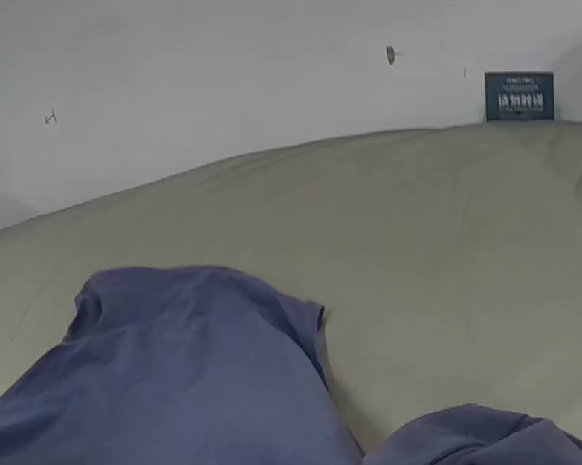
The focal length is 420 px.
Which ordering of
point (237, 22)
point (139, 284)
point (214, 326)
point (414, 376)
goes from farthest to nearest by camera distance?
point (237, 22) → point (139, 284) → point (214, 326) → point (414, 376)

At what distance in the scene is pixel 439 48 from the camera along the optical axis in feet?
3.019

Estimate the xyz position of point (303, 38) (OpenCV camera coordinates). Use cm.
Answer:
(0.1, -46.1, 97.4)

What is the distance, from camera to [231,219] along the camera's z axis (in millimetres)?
657

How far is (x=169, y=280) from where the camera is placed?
18.75 inches

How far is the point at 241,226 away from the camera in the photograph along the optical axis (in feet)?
2.038

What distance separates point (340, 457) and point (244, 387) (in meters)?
0.101

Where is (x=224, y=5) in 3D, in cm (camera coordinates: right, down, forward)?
(-19.6, -55.0, 97.0)

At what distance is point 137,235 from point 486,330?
0.608 meters

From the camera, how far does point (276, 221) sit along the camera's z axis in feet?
1.971

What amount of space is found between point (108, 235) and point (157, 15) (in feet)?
1.922

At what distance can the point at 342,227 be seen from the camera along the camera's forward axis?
0.533 m

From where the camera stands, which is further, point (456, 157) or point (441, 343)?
point (456, 157)

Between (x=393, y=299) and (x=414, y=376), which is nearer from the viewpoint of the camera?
(x=414, y=376)

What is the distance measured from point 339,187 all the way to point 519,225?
0.994ft

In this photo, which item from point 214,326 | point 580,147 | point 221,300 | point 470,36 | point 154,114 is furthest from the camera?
point 154,114

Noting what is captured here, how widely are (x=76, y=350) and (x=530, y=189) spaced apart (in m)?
0.573

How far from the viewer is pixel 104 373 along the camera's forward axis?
0.362 metres

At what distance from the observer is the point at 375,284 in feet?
1.324

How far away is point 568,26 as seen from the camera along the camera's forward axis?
812 millimetres

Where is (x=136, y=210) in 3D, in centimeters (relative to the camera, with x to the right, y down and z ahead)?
(-32.4, -5.7, 87.4)

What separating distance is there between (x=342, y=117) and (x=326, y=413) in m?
0.890

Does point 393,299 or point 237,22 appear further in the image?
point 237,22
